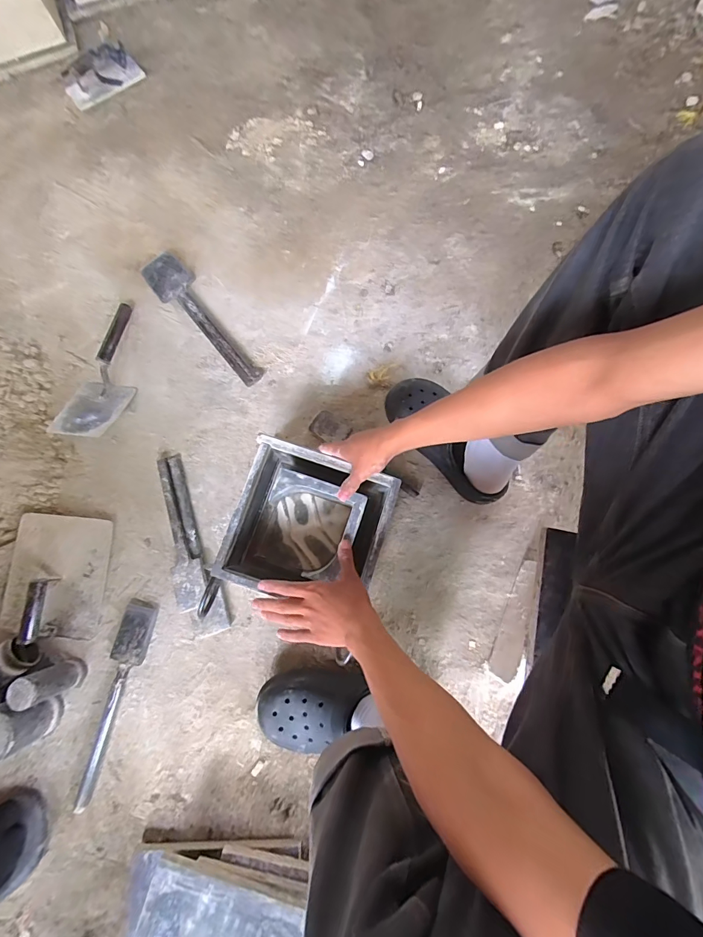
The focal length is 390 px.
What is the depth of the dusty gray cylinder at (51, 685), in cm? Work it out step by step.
Edges: (4, 701), (86, 665)
Actual size ≈ 14.2 cm
Apparent size = sqrt((86 - 4)^2 + (701 - 665)^2) = 90 px
Depth = focal length * actual size / apparent size = 390 * 14.2 / 90 = 61.5 cm
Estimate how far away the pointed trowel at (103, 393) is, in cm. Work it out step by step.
Edges: (131, 305), (57, 435)
Actual size ≈ 28.6 cm
Apparent size = sqrt((131 - 57)^2 + (435 - 305)^2) = 150 px
Depth = focal length * actual size / apparent size = 390 * 28.6 / 150 = 74.4 cm
